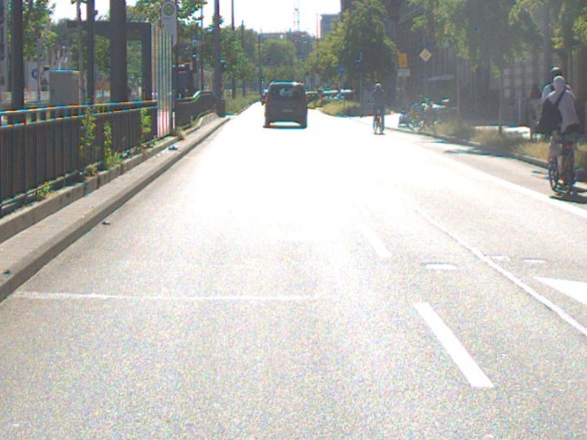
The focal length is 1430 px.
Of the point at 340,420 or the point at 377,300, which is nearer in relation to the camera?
the point at 340,420

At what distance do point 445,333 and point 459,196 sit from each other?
12003mm

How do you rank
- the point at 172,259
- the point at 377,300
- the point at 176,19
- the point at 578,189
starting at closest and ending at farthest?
1. the point at 377,300
2. the point at 172,259
3. the point at 578,189
4. the point at 176,19

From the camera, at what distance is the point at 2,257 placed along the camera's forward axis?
12.0 m

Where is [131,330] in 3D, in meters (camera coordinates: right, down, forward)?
(-1.04, 0.67, 9.25)

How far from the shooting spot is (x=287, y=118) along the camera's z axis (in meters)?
59.1

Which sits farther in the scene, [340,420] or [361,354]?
[361,354]

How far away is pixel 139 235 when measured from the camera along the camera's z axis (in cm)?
1513

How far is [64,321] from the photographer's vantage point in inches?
374

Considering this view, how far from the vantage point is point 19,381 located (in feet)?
25.0

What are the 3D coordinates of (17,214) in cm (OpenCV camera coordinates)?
(-271, -5, 1411)

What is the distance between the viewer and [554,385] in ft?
25.7

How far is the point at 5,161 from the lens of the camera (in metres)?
13.8

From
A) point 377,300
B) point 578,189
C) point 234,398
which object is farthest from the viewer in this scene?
point 578,189

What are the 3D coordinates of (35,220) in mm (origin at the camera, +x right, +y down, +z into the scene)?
(-2638, 6, 14699)

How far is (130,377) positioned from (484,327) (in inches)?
110

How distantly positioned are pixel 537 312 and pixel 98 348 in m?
3.43

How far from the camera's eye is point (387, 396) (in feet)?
24.4

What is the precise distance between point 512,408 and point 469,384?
539 millimetres

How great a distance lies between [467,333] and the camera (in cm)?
946

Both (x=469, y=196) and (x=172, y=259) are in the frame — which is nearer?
(x=172, y=259)

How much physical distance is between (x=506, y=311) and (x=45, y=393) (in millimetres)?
4143

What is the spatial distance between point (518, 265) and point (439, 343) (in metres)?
4.24
